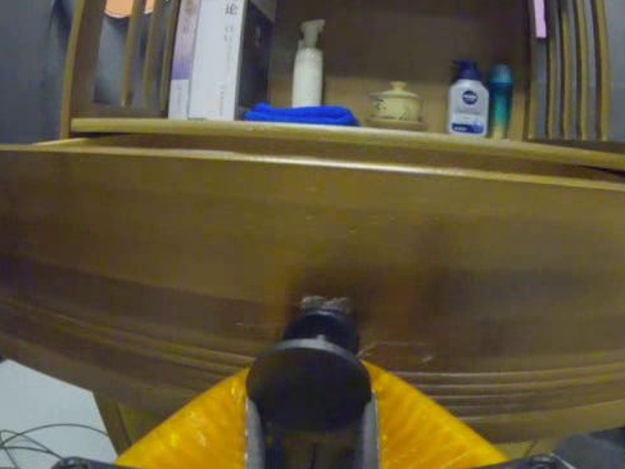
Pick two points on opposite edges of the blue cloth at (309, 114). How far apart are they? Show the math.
Physical span ≈ 13.7 cm
Edge pixels: (247, 112), (354, 117)
Apparent span = √((354 − 247)² + (117 − 112)²) = 107 px
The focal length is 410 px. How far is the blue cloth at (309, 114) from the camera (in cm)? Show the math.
Depth = focal length × physical span ÷ apparent span = 410 × 13.7 ÷ 107 = 52.5 cm
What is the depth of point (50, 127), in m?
1.009
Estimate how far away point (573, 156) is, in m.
0.285
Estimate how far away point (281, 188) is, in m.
0.132
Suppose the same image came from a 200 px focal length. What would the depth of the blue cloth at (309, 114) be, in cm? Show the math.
Depth = focal length × physical span ÷ apparent span = 200 × 13.7 ÷ 107 = 25.6 cm
